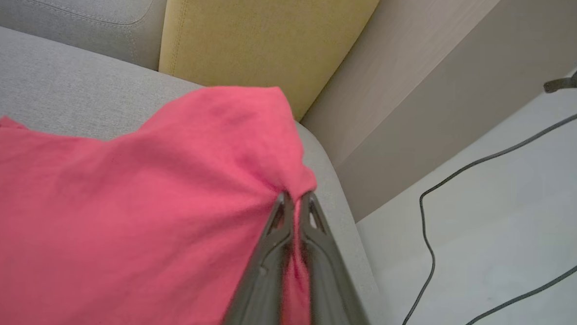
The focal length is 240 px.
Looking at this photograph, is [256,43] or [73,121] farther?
[256,43]

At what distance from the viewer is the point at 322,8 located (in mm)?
368

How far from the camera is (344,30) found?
39.4cm

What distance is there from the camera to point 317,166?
0.399m

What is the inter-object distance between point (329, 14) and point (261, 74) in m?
0.141

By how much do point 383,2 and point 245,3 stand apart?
0.737 ft

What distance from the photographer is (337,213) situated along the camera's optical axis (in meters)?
0.339

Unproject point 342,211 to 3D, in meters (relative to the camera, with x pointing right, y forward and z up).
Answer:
(0.079, 0.348, -0.072)

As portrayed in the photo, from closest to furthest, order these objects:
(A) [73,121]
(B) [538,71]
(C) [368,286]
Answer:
(A) [73,121] < (C) [368,286] < (B) [538,71]

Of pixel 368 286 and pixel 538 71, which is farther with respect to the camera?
pixel 538 71

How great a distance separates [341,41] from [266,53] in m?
0.126

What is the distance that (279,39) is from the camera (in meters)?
0.393

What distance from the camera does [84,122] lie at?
23.6cm

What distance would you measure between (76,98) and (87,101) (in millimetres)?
10

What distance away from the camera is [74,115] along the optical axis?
23.6 centimetres

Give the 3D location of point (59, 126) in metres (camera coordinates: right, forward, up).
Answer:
(-0.210, 0.219, 0.033)

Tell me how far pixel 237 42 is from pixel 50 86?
0.249 meters

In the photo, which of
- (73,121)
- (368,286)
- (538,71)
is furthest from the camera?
(538,71)

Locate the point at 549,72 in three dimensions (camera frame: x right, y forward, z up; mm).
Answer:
(369, 323, 128)

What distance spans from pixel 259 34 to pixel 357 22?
0.155 metres

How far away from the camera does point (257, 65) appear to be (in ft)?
1.372

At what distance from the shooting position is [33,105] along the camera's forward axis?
0.731 ft
